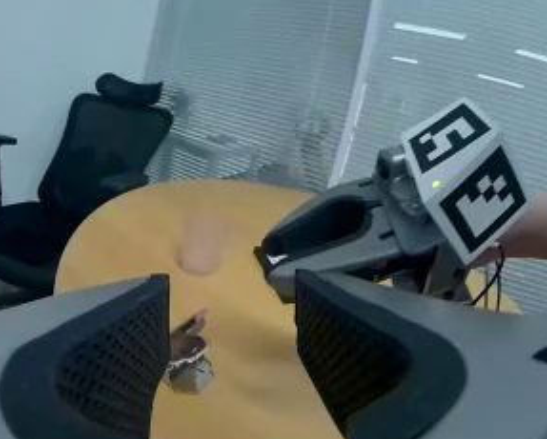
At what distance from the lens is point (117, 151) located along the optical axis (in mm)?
1089

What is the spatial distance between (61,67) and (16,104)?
0.943ft

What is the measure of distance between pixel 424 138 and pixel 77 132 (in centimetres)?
133.6

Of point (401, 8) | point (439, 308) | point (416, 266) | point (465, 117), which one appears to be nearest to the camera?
point (439, 308)

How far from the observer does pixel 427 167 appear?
18.7cm

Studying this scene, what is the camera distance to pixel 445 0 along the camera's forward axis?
0.760m

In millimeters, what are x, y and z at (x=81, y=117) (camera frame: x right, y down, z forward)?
(-876, -424, 1071)

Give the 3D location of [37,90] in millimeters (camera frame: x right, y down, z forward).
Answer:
(-1105, -540, 976)

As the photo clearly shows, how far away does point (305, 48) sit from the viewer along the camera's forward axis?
0.992 m

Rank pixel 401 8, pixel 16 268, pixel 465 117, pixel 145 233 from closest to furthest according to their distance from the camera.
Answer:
pixel 465 117, pixel 145 233, pixel 16 268, pixel 401 8

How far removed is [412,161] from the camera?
20.3 cm

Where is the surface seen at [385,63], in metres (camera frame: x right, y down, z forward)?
(0.419, -0.522, 0.905)

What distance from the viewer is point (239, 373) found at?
34.6 cm

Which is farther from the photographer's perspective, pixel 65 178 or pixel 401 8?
pixel 65 178

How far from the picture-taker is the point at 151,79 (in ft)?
4.247

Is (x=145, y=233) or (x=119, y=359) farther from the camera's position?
(x=145, y=233)

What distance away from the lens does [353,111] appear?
0.985m

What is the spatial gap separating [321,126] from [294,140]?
122 millimetres

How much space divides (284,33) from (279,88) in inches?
9.15

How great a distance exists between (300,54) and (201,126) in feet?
1.873

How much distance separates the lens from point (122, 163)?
108.8 cm

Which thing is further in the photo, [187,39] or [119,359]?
[187,39]

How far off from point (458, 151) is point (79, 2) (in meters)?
1.593
